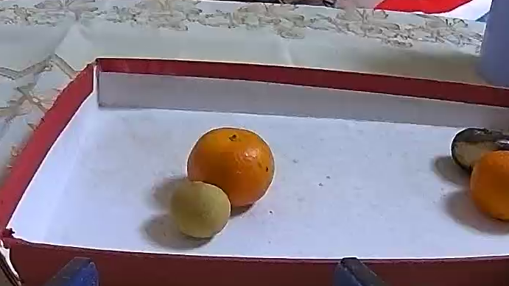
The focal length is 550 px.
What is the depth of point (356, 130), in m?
0.360
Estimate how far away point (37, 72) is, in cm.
42.3
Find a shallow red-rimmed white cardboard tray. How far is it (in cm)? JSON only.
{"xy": [367, 182], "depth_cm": 30.5}
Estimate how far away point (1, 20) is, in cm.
55.2
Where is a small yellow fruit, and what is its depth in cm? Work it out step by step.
Location: (199, 206)
Edges: (170, 205), (230, 215)
Apparent span = sqrt((230 - 170)**2 + (215 - 205)**2) = 61 px
Actual span ~ 2.8 cm
Distance from the camera = focal length * actual span / apparent span = 550 * 2.8 / 61 = 25.2 cm
